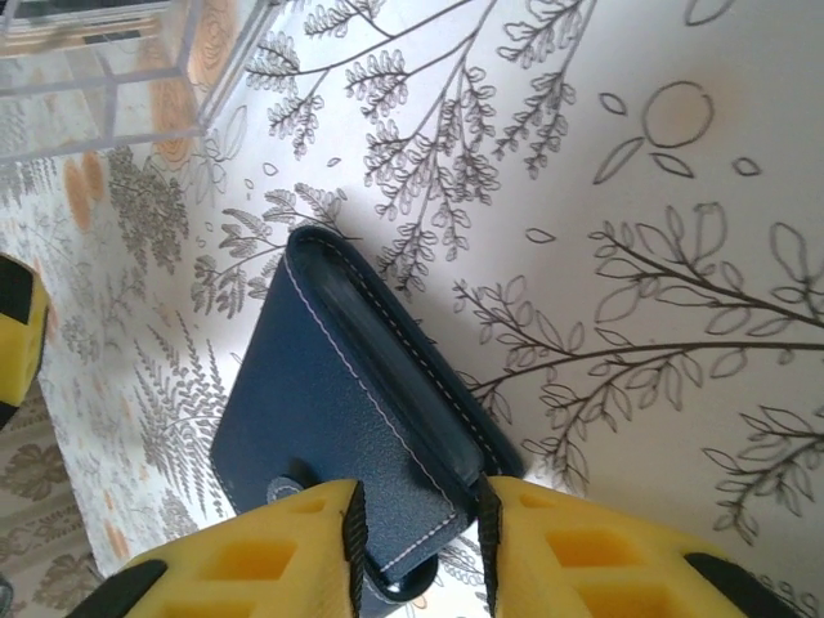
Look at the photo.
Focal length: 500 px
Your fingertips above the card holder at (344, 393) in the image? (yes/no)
No
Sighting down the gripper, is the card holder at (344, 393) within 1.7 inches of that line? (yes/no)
Yes
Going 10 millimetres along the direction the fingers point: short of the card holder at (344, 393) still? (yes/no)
Yes
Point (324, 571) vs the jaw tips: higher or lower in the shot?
Lower
